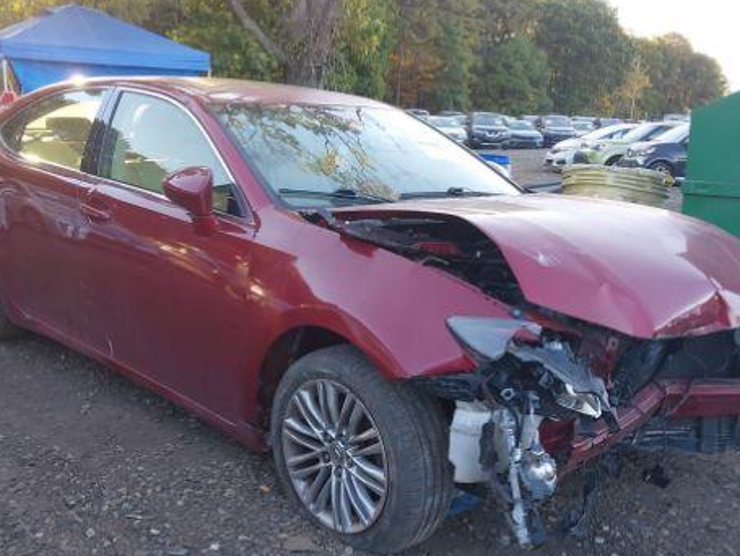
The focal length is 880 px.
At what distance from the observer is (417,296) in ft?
9.67

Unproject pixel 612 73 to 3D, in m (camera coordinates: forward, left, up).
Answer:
(73.62, -19.80, 16.68)

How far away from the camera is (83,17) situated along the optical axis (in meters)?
14.0

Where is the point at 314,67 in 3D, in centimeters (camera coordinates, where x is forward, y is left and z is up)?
(1180, 74, 279)

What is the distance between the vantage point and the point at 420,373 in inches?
110

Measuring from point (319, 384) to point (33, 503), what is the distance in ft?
4.15

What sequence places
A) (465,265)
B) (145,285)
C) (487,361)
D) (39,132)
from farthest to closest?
(39,132)
(145,285)
(465,265)
(487,361)

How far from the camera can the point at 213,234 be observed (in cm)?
357

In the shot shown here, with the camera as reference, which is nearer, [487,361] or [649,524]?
[487,361]

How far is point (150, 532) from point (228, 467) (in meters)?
0.60

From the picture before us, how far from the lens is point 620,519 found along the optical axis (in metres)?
3.57

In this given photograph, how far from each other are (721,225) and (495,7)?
61.6 meters

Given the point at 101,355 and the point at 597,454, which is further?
the point at 101,355

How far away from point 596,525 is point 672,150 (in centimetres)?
1767

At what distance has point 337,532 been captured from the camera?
321cm

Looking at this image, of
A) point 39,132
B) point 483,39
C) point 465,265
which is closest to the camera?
point 465,265

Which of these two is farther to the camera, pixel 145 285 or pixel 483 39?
pixel 483 39

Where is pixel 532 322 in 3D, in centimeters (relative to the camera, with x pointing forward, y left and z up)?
(287, -52, -15)

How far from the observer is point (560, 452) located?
2867mm

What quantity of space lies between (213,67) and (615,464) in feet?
50.2

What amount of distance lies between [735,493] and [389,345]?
1.96 meters

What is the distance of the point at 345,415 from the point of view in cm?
313

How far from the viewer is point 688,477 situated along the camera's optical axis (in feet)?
13.2
